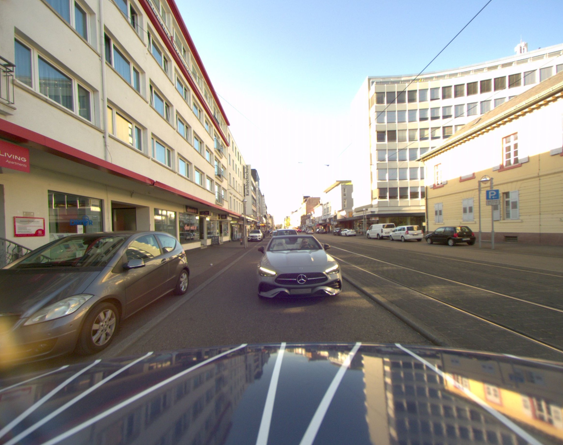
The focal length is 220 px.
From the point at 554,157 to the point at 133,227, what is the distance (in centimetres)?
2484

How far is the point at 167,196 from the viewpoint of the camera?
10.9 meters

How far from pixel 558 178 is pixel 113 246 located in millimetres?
21483

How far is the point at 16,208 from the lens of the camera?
5.62 m

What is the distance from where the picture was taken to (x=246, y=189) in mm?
44265

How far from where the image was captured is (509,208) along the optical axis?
1605cm

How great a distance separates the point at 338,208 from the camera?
60.9 m

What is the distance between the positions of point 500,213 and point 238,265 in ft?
63.6

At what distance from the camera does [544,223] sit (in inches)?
537

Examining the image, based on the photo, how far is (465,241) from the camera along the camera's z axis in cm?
1541

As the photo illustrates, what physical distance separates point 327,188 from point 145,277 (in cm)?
7357

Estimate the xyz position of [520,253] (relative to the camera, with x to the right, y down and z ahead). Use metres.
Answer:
(12.84, 1.68, 11.68)

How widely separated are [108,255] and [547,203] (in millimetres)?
21917

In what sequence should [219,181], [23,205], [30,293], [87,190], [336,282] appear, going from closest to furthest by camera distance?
[30,293]
[336,282]
[23,205]
[87,190]
[219,181]

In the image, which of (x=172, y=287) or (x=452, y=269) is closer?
(x=172, y=287)

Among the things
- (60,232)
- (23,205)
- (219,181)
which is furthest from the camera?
(219,181)

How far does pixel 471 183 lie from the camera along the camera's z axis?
62.0ft

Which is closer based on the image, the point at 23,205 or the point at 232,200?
the point at 23,205

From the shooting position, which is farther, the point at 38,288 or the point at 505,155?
the point at 505,155

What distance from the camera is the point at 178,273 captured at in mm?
5222

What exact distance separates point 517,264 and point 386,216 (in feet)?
96.5

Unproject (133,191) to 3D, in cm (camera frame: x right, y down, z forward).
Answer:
(-611, -125, 936)

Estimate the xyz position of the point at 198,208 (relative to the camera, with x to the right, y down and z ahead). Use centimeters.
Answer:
(-640, -103, 1737)
